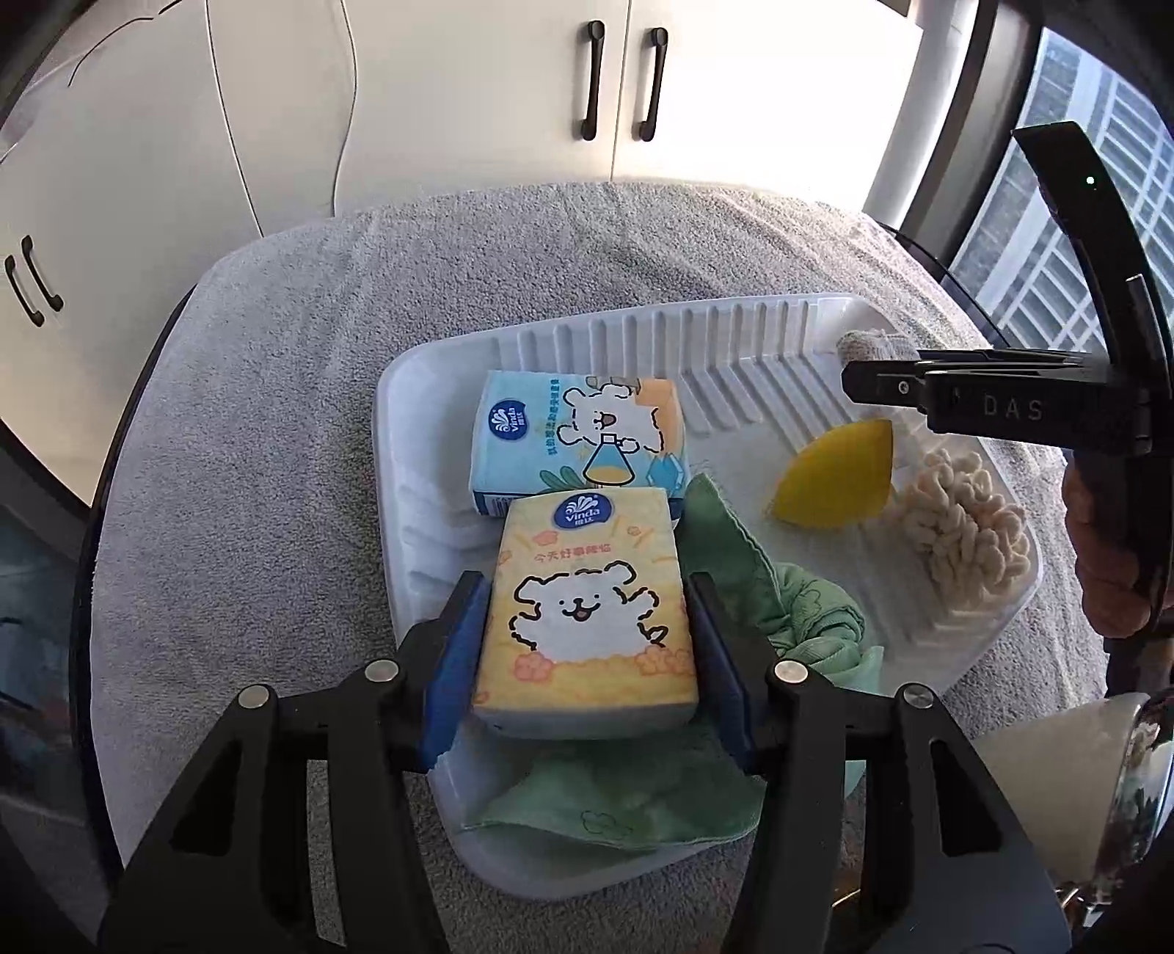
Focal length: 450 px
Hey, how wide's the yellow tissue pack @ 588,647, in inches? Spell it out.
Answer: two inches
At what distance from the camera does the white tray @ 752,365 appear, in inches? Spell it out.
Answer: nine inches
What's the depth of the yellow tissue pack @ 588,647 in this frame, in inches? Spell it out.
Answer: four inches
